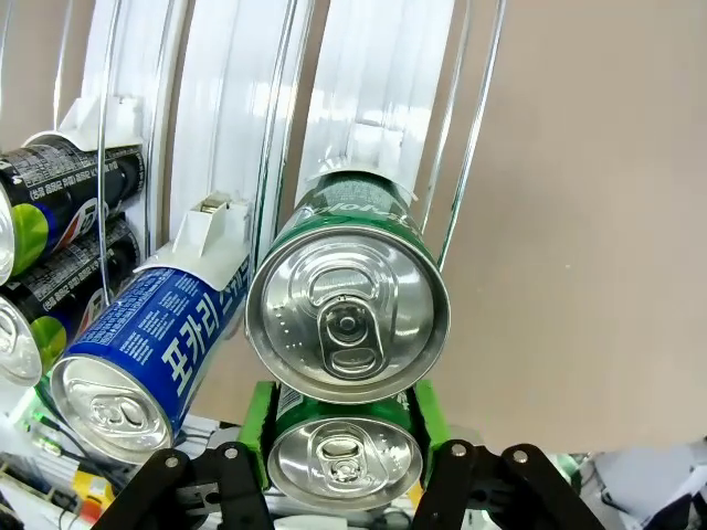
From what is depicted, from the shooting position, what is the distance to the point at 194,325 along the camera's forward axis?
0.151 metres

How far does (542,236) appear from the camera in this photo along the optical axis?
0.236 meters

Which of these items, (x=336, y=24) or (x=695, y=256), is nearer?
(x=336, y=24)

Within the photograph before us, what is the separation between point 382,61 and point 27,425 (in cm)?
65.6

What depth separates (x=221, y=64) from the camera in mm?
190

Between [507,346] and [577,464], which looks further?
[577,464]

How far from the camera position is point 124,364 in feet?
0.363

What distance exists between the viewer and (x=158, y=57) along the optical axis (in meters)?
0.186

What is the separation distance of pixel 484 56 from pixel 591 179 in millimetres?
102

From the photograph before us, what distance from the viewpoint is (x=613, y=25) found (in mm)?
176

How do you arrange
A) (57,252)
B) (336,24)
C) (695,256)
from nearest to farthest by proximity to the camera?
1. (57,252)
2. (336,24)
3. (695,256)

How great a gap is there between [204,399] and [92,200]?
19.3 centimetres

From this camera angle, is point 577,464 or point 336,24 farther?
point 577,464

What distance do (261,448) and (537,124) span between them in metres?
0.217

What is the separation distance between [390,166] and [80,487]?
0.707m

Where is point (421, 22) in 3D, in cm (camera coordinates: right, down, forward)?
(3.5, -13.4, 18.1)

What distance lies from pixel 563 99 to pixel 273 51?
168 millimetres

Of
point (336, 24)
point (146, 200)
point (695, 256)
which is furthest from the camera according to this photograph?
point (695, 256)

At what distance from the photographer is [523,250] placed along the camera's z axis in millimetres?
240

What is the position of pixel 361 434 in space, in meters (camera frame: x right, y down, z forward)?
(0.002, 0.044, 0.107)

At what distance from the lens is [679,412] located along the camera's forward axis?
0.313m

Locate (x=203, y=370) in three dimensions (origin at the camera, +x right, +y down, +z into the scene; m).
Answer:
(-0.061, 0.038, 0.152)

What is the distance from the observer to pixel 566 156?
0.702 feet
